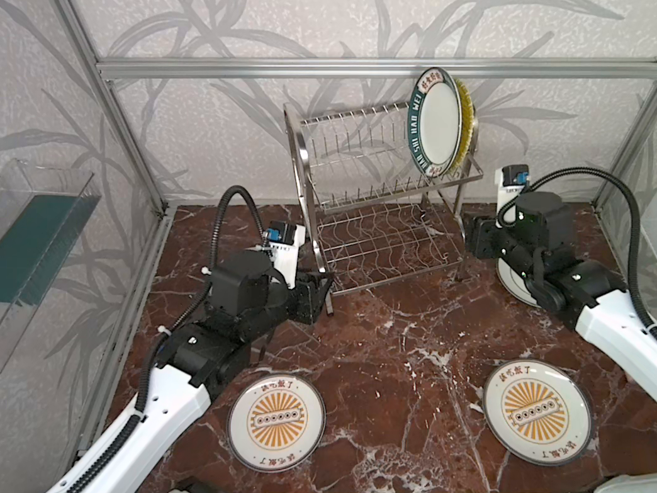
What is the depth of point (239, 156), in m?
1.170
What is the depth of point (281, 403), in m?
0.891
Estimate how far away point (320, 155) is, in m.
1.172
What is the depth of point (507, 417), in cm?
87.5
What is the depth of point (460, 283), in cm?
108.2
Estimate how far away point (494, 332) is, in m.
0.998
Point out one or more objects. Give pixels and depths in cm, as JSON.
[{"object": "yellow woven pattern plate", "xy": [470, 131], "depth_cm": 80.8}]
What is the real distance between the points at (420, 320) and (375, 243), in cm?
20.4
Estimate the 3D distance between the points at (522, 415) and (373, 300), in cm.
38.1
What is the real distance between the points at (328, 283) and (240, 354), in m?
0.213
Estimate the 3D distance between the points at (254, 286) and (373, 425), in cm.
45.6
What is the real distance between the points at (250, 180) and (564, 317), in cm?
89.3
